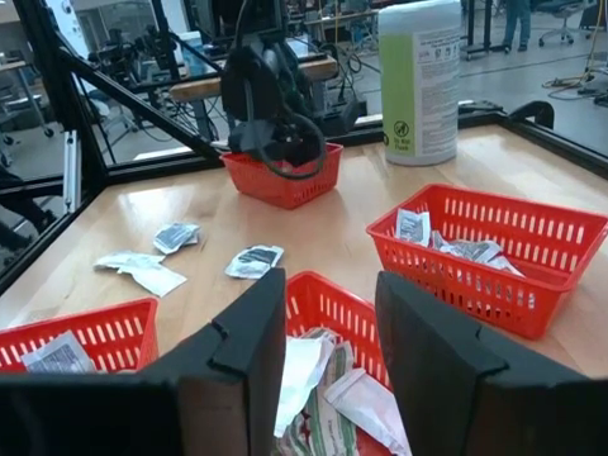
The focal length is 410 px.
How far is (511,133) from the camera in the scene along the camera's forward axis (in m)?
0.670

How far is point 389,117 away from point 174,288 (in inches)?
15.12

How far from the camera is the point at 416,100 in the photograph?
563mm

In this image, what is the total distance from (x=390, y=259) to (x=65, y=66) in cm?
61.9

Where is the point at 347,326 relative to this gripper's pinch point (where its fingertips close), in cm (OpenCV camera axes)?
(2.3, 4.9, 17.9)

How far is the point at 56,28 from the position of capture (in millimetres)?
642

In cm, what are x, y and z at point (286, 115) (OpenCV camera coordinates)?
(-1.9, -12.5, 46.1)

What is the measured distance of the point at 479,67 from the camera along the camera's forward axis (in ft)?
12.004

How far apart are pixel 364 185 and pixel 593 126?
2.276 m

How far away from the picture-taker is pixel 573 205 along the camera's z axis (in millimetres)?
446

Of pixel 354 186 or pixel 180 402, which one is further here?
pixel 354 186

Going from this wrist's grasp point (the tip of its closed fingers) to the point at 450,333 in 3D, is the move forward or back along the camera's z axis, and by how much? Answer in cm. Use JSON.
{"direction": "back", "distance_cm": 3.8}

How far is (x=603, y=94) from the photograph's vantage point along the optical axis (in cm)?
250.1

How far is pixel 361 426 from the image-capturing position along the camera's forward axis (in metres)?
0.247

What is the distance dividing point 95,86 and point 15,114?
378.4 centimetres

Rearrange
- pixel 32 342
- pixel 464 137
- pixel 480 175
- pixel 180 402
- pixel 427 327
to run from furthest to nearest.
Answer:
pixel 464 137, pixel 480 175, pixel 32 342, pixel 427 327, pixel 180 402

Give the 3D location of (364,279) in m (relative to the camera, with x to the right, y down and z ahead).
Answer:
(0.056, 0.048, 0.386)

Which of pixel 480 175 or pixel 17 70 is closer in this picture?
pixel 480 175

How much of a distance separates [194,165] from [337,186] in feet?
0.968

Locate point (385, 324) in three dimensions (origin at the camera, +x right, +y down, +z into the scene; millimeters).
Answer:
(19, 23, 97)

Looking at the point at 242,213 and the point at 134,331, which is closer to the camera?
the point at 134,331

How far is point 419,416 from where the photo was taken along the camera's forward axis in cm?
8.0

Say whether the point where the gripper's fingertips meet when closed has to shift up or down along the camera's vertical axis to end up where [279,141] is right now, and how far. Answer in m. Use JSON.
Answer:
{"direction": "up", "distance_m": 0.121}

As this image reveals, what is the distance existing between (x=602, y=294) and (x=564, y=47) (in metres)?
4.427

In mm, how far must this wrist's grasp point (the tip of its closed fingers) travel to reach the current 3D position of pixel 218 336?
46

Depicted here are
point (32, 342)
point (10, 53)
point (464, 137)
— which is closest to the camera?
point (32, 342)

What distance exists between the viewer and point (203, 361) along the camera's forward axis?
60 millimetres
